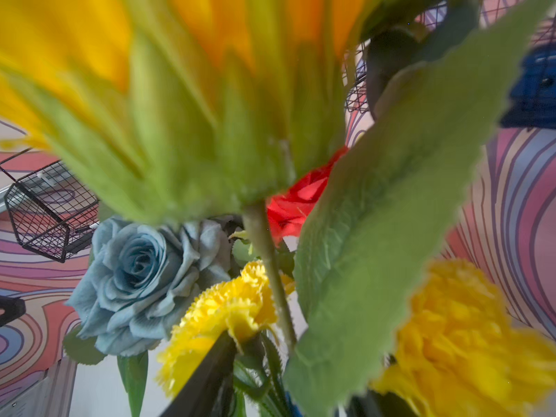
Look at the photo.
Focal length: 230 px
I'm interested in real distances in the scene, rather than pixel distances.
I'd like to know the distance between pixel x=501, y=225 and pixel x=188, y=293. Approximately 41.0 centimeters.
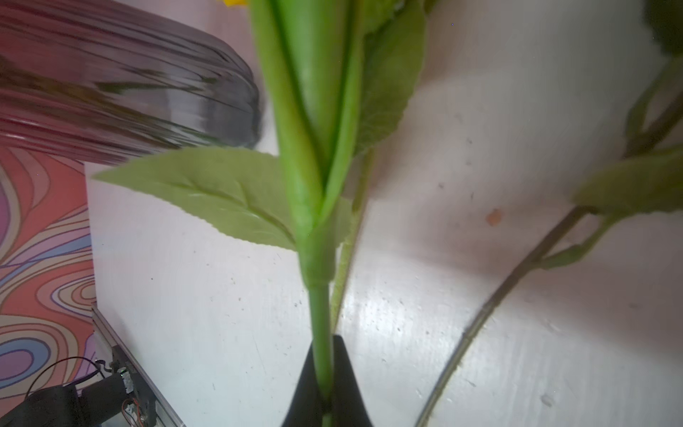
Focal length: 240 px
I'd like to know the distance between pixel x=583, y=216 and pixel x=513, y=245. Approximately 2.5 centimeters.
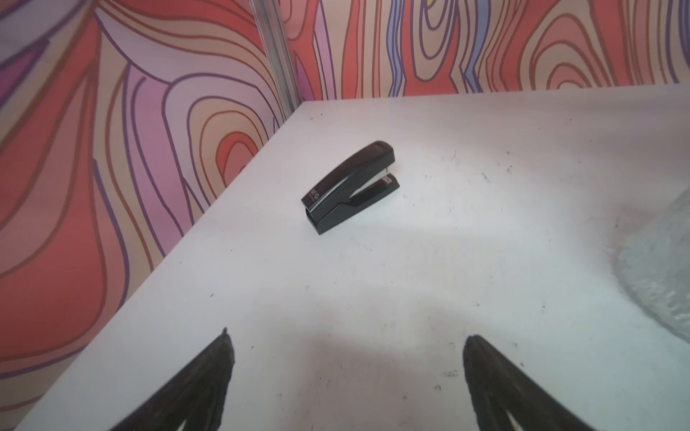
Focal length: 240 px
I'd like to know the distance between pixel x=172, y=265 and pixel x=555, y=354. Approximately 31.3 centimeters.
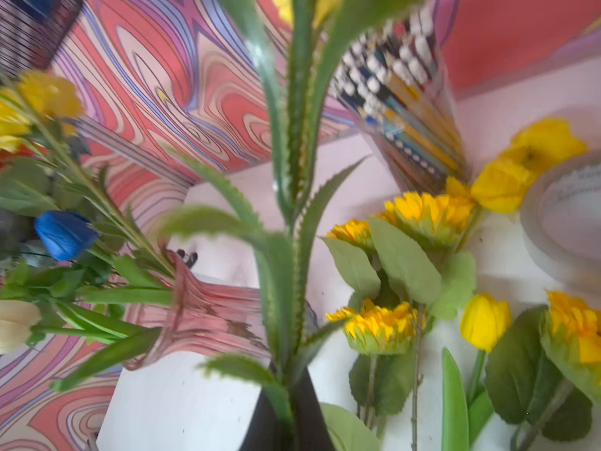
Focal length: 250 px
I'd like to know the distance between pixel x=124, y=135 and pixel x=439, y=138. Approximately 83.2 centimeters.
